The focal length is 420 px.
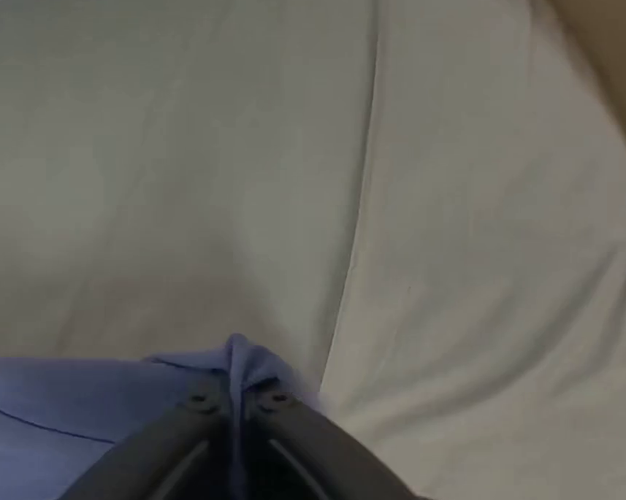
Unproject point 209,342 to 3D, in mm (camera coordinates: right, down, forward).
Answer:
(-78, 73, 309)

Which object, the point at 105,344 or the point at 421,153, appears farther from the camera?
the point at 421,153

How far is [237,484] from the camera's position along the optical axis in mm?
91

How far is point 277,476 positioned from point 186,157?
35.2cm

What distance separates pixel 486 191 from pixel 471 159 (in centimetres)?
3.7

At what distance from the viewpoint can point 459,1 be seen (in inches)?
20.07

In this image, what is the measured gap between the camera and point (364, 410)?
0.962 ft

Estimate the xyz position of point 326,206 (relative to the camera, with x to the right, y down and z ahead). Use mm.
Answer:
(12, -38, 362)

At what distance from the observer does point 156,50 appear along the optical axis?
455 millimetres

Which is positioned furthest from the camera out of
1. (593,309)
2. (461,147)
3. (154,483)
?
(461,147)

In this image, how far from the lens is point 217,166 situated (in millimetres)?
379

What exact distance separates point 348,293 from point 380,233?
6.1 centimetres

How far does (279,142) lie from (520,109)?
0.278 meters

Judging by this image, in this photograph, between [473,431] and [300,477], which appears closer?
[300,477]

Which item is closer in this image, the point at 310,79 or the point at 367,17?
the point at 310,79

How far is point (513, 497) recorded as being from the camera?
0.266 meters

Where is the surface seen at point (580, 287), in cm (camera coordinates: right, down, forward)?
(24.6, 3.9, 33.5)

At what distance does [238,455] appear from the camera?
0.092 m

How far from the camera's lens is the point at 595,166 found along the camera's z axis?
394 millimetres

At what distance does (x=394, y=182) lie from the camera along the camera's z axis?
1.230ft

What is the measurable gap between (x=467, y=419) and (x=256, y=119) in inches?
13.13

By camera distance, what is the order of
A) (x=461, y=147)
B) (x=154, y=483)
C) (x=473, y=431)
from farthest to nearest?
(x=461, y=147) → (x=473, y=431) → (x=154, y=483)

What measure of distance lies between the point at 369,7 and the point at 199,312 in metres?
0.445
